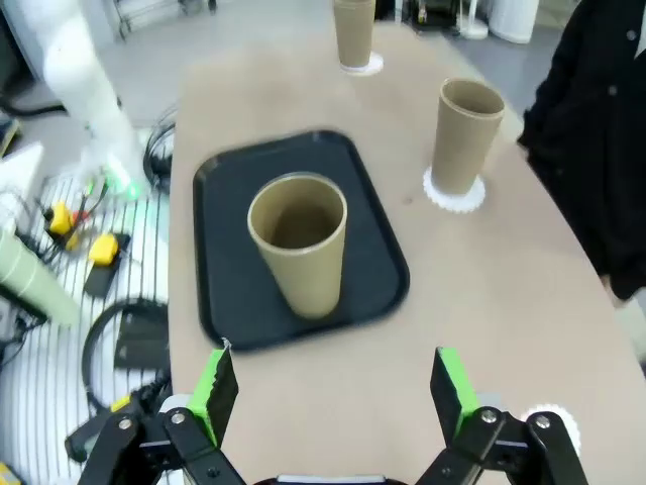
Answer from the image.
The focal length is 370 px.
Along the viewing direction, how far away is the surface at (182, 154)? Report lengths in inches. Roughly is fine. 24
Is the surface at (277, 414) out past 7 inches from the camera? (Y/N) Y
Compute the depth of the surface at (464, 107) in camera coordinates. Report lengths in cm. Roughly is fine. 44
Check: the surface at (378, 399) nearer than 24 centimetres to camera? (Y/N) N
